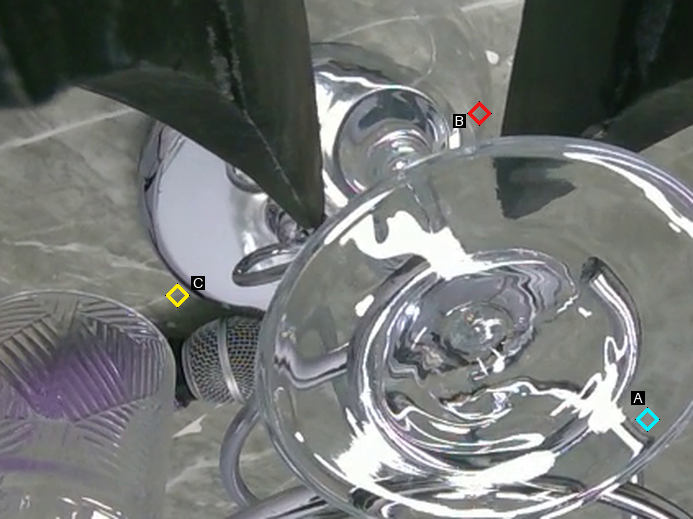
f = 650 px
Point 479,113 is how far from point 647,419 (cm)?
About 25.1cm apart.
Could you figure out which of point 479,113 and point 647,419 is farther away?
I think point 479,113.
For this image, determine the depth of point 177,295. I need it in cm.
Roughly 36.5cm.
